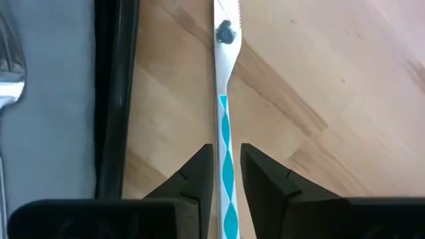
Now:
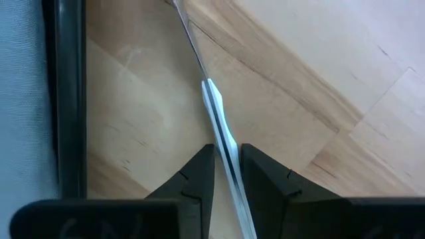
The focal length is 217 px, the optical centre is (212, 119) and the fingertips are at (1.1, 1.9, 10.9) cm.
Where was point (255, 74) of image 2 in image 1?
[253, 91]
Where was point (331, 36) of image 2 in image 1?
[309, 67]
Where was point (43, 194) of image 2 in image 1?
[82, 184]
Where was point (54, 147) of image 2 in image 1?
[96, 138]
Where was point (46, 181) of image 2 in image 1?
[85, 173]
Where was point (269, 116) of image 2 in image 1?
[261, 122]
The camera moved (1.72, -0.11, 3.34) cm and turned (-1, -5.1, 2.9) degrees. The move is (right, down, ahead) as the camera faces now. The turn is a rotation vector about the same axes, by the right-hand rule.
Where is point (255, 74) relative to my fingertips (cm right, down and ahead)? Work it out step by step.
Match in image 1: (253, 91)
Lens distortion: small
Without the rotation = (253, 91) rotated by (1, 5.1, -2.9) degrees = (272, 84)
Parallax in x = 272 - 255 = 17 px
Pixels from centre = 272 - 212 = 60 px
Depth = (focal length * move right - pixels from centre * move ahead) / parallax = (217 * 1.72 - 60 * 3.34) / 17 = (373.24 - 200.4) / 17 = 172.84 / 17 = 10.2 cm
Right of the camera = (x - centre x) * depth / focal length = (255 - 212) * 10.2 / 217 = 2.0 cm
Down from the camera = (y - centre y) * depth / focal length = (74 - 119) * 10.2 / 217 = -2.1 cm
Offset = (right, down, depth) - fingertips = (2.0, -2.1, 10.2) - (1.1, 1.9, 10.9) = (0.9, -4.0, -0.7) cm
Between the fingers? no
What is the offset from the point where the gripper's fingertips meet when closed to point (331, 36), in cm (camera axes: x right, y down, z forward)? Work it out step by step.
Match in image 1: (309, 67)
Lens distortion: small
Without the rotation = (309, 67) rotated by (1, 5.1, -2.9) degrees = (331, 55)
Parallax in y = 55 - 36 = 19 px
Pixels from centre = 55 - 119 = -64 px
Depth = (focal length * move down - pixels from centre * move ahead) / parallax = (217 * (-0.11) - (-64) * 3.34) / 19 = (-23.87 - (-213.76)) / 19 = 189.89 / 19 = 10.0 cm
Right of the camera = (x - centre x) * depth / focal length = (331 - 212) * 10.0 / 217 = 5.5 cm
Down from the camera = (y - centre y) * depth / focal length = (36 - 119) * 10.0 / 217 = -3.8 cm
Offset = (right, down, depth) - fingertips = (5.5, -3.8, 10.0) - (1.1, 1.9, 10.9) = (4.4, -5.7, -0.9) cm
Between the fingers? no
